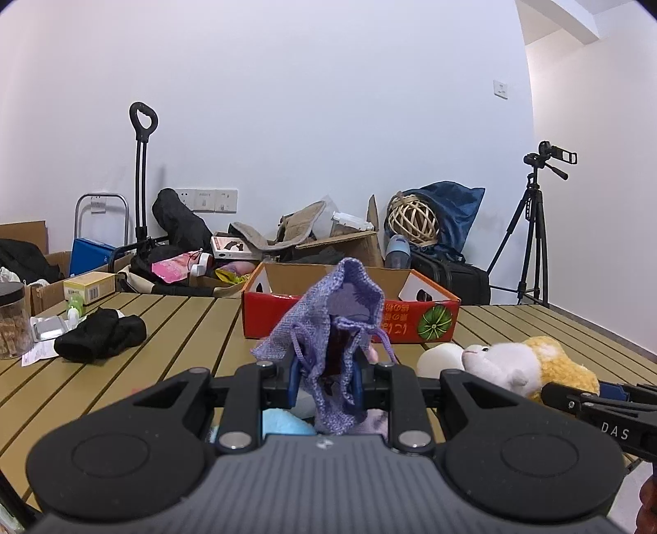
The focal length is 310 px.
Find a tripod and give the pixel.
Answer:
[534, 229]

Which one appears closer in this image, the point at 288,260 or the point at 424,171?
the point at 288,260

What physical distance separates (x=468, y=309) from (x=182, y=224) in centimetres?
94.3

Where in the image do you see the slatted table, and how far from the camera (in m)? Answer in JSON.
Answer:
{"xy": [164, 328], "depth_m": 0.443}

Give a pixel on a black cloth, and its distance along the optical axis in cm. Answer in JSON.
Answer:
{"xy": [100, 335], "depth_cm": 31.5}

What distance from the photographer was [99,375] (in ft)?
0.923

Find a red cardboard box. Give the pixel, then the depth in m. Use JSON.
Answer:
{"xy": [393, 311], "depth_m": 0.443}

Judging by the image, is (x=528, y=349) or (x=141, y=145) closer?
(x=528, y=349)

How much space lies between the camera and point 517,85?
1.164m

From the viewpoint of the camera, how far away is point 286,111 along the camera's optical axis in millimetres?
1088

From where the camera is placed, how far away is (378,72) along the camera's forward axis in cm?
109.2

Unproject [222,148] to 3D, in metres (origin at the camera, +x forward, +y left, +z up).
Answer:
(1.087, 0.412, 0.498)

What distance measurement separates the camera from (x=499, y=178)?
49.17 inches

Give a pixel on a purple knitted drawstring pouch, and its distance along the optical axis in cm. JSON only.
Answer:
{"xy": [332, 328], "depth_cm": 13.0}

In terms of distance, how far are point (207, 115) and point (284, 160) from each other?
14.98 inches

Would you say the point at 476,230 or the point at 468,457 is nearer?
the point at 468,457

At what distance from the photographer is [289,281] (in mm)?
658

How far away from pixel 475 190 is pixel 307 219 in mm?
664

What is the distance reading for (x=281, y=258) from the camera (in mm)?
788

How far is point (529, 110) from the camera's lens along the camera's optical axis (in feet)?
3.935

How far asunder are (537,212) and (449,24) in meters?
1.040

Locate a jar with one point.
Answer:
[14, 321]

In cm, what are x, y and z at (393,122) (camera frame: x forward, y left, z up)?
(114.5, -27.5, 63.8)
